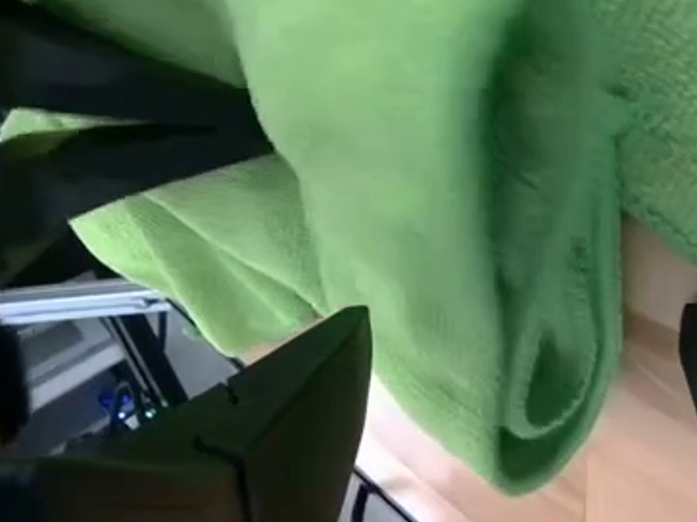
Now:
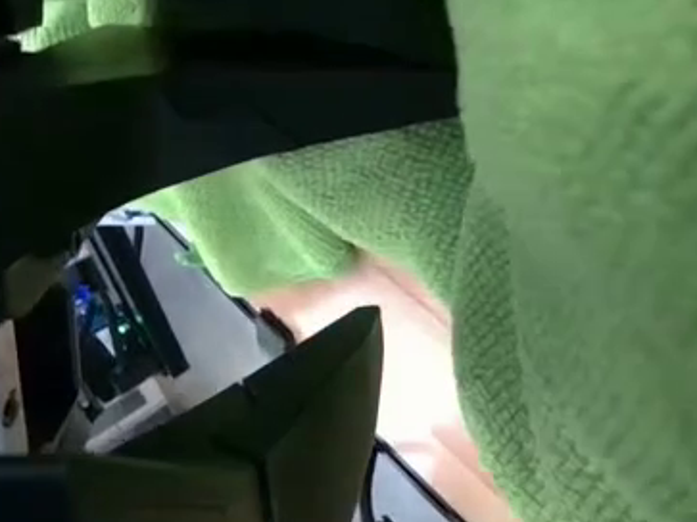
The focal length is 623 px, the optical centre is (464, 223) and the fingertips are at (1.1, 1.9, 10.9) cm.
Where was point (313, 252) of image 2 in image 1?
[281, 308]
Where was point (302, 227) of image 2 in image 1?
[266, 287]
